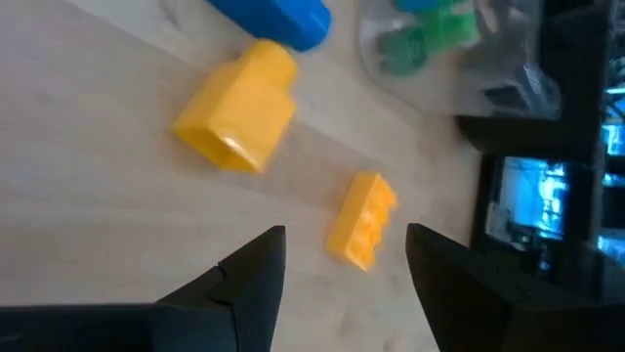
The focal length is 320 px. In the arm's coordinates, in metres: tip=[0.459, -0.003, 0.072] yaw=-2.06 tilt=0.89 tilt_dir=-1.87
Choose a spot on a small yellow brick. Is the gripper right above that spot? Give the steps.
Small yellow brick: pixel (361, 220)
Where the gripper would land: (223, 201)
Error right in the picture: about 0.092 m
Error up in the picture: about -0.029 m
Picture right, in the arm's axes = (cos(yaw), sin(yaw)) = (cos(-2.06), sin(-2.06)) = (-0.470, -0.883)
Picture up, in the arm's axes = (-sin(yaw), cos(yaw)) = (0.883, -0.470)
Move = error right * picture right + error up * picture up = 0.092 * (-0.470, -0.883) + (-0.029) * (0.883, -0.470) = (-0.069, -0.068) m
New position = tip + move = (0.459, -0.003) + (-0.069, -0.068) = (0.390, -0.071) m
Distance to move = sqrt((-0.069)^2 + (-0.068)^2) = 0.097 m
Lined up (within 0.02 m)? 0.097 >= 0.02, so no
